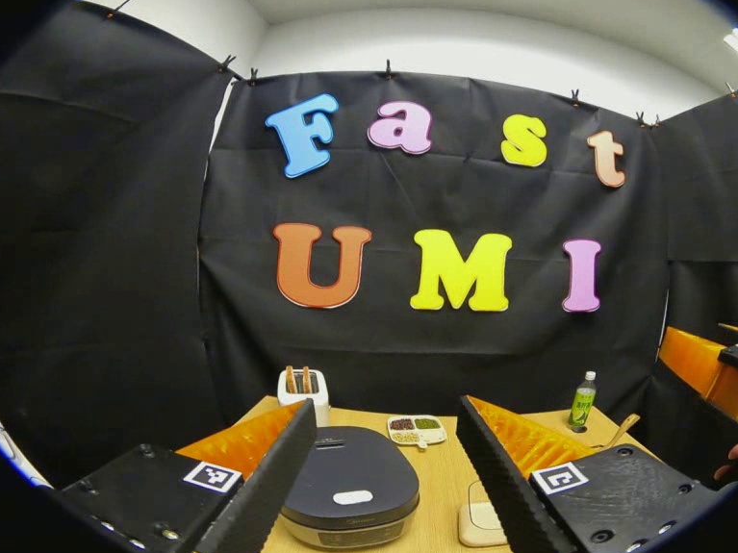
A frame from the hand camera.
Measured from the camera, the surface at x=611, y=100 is 806 mm away.
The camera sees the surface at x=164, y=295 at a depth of 813 mm.
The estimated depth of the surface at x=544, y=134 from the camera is 870 mm.
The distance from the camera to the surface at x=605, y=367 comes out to 809 mm.
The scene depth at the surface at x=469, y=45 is 969 mm.
